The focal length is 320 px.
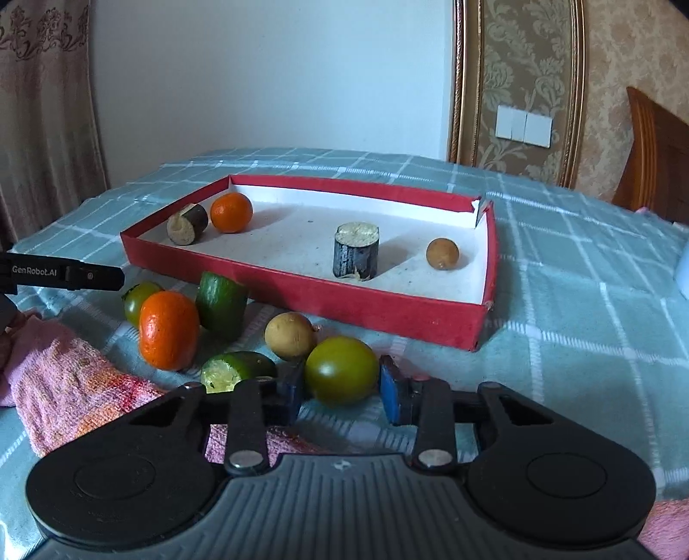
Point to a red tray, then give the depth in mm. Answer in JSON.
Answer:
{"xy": [302, 293], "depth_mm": 196}

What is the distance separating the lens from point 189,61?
747mm

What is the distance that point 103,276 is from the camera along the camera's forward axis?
0.623 feet

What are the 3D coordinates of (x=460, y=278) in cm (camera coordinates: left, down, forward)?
(-9.4, -0.7, 24.2)

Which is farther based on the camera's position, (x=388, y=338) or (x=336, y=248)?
(x=336, y=248)

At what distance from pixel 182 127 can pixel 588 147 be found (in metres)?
1.312

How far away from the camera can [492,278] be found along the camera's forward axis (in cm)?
18.5

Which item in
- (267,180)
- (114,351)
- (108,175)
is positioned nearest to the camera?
(114,351)

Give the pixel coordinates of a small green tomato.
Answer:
(140, 302)

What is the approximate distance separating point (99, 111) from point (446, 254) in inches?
52.36

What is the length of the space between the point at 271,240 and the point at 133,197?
0.352m

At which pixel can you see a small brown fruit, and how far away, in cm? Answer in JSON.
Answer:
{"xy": [442, 254], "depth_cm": 24.0}

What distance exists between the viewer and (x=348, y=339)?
0.434ft

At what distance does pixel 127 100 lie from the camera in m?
0.810

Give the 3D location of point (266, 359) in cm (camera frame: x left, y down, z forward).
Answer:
(3.4, 3.3, 14.3)

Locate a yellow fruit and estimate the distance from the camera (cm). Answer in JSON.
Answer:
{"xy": [289, 335], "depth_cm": 16.2}

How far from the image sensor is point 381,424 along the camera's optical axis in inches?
5.54

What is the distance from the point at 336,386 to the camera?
121 millimetres

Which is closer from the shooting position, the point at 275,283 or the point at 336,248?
the point at 275,283

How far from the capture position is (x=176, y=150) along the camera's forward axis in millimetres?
921

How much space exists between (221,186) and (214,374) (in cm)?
30.9

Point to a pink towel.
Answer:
(65, 388)
